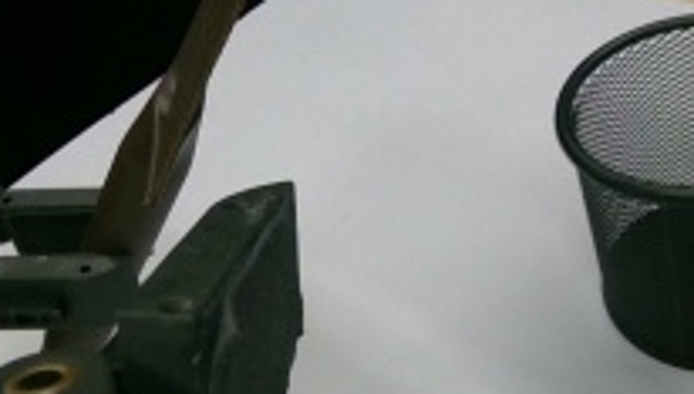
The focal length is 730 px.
- Farther one, pixel x=446, y=79 or pixel x=11, y=318?
(a) pixel x=446, y=79
(b) pixel x=11, y=318
- (a) pixel x=446, y=79
- I'd like to know which is nearer the camera: pixel x=500, y=260 or pixel x=149, y=234.
(a) pixel x=500, y=260
(b) pixel x=149, y=234
- (b) pixel x=149, y=234
- Quick one: pixel x=160, y=129 or pixel x=439, y=79, which is farther out from the camera?
(a) pixel x=439, y=79
(b) pixel x=160, y=129
- (a) pixel x=439, y=79
- Please report the distance between the lens and pixel x=675, y=112.
(a) 114.3 centimeters
(b) 54.0 centimeters
(c) 25.5 centimeters
- (c) 25.5 centimeters
- What's the spatial distance between pixel x=439, y=79 and pixel x=11, y=318?
(a) 59.6 centimeters
(b) 121.6 centimeters
(c) 29.2 centimeters
- (c) 29.2 centimeters
- I'd like to know the distance between pixel x=500, y=260 and pixel x=675, y=112.
(a) 39.1 centimeters
(b) 20.4 centimeters
(c) 10.7 centimeters
(d) 5.6 centimeters
- (c) 10.7 centimeters
